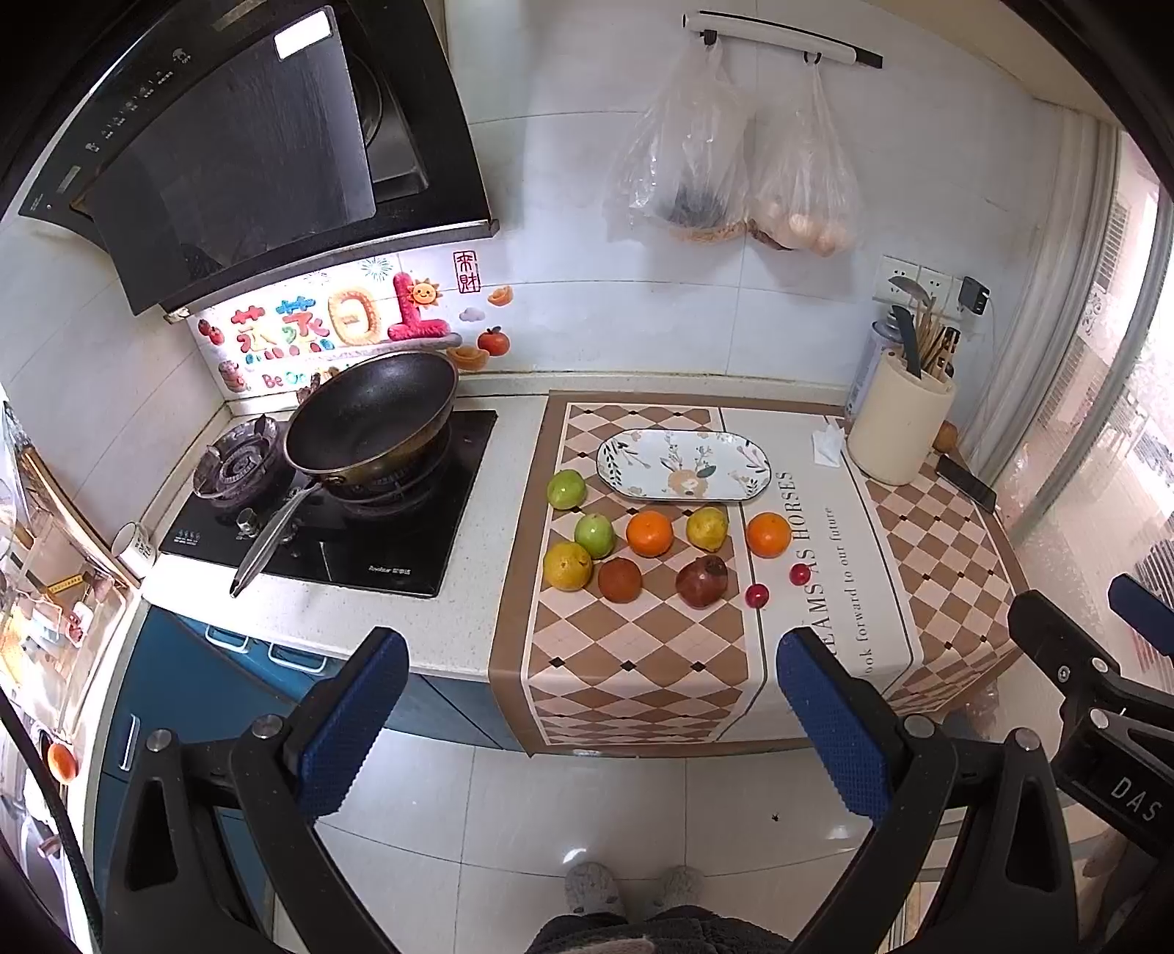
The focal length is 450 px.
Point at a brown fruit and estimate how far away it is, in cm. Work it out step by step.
Position in the image: (621, 581)
Edges: (620, 558), (620, 602)
Size in pixels = 602 - 558 = 44 px
True size ~ 5.6 cm
Distance = focal length * true size / size in pixels = 450 * 5.6 / 44 = 57.3 cm
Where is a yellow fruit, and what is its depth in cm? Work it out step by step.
Position in the image: (564, 564)
Edges: (567, 541), (567, 591)
Size in pixels = 591 - 541 = 50 px
True size ~ 6.1 cm
Distance = focal length * true size / size in pixels = 450 * 6.1 / 50 = 54.9 cm
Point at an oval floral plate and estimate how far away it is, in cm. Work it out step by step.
Position in the image: (646, 465)
Edges: (596, 464), (769, 466)
Size in pixels = sqrt((769 - 596)**2 + (466 - 464)**2) = 173 px
True size ~ 28.0 cm
Distance = focal length * true size / size in pixels = 450 * 28.0 / 173 = 72.8 cm
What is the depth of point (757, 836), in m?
0.896
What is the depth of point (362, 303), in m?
0.737
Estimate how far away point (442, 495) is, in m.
0.694
